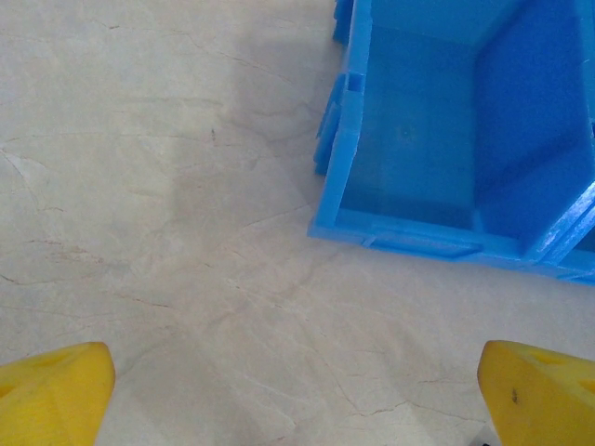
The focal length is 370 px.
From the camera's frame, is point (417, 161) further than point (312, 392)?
Yes

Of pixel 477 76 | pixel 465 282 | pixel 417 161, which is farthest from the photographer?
pixel 477 76

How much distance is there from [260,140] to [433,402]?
240mm

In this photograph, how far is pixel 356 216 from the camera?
235mm

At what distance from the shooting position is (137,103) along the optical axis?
0.300 m

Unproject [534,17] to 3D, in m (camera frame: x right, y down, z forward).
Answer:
(0.180, -0.154, 0.269)

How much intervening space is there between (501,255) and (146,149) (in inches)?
10.71

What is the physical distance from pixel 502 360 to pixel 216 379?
8.24 inches

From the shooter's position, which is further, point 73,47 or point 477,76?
point 477,76

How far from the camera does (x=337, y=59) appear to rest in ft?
1.093

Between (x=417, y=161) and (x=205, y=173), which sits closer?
(x=205, y=173)

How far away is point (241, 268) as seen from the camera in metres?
0.273

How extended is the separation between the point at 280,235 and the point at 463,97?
21.7 cm

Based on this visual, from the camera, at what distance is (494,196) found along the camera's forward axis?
29.6 cm

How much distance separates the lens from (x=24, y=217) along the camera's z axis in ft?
0.871

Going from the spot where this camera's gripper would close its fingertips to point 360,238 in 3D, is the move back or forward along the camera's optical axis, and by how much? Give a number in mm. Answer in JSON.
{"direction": "forward", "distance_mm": 153}

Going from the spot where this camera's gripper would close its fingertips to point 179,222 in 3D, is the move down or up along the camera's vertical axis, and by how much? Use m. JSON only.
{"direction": "up", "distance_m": 0.036}

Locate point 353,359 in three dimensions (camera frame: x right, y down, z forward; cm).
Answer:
(4.5, 9.8, 26.4)

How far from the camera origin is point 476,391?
26.8 cm

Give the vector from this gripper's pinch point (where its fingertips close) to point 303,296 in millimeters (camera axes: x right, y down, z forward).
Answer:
(8, 19, 180)

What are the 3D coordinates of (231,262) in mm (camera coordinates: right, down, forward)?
(-45, 29, 273)

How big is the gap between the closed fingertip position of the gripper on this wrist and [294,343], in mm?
177

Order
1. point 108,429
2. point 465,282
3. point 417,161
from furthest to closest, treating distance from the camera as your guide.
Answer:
point 417,161 → point 465,282 → point 108,429

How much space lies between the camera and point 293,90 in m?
0.320

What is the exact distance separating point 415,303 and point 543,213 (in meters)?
0.107

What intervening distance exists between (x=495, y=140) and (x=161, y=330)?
306 millimetres

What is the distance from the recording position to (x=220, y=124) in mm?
303
